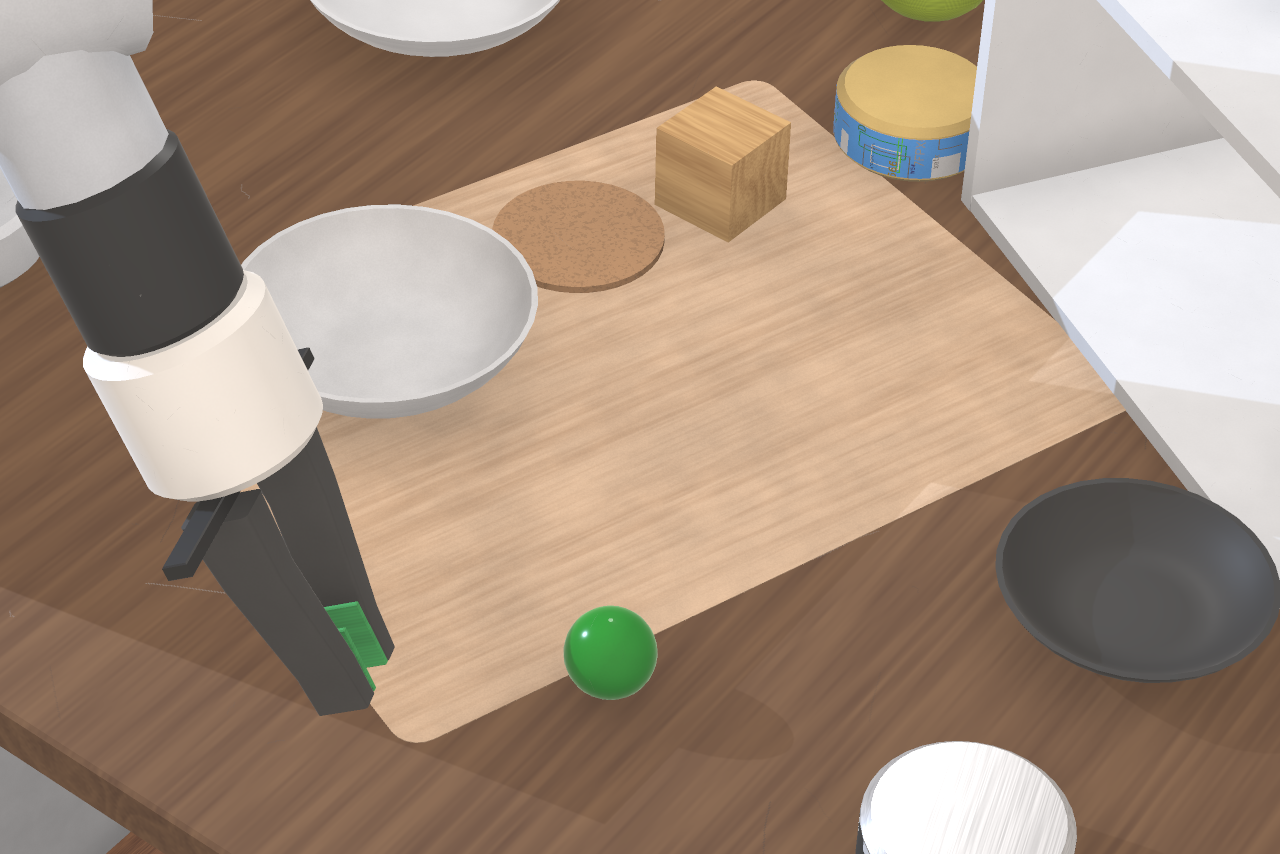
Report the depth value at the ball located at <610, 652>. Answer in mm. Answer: 1091
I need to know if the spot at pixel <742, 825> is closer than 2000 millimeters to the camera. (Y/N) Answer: Y
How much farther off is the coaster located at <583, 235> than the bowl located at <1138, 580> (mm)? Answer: 178
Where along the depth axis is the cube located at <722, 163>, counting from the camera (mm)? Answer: 1324
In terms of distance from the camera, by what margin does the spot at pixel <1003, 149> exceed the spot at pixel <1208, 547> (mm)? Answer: 182
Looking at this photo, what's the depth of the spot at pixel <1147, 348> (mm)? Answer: 1281
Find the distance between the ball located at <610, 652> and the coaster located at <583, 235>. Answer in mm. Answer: 322
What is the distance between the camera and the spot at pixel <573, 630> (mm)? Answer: 1103
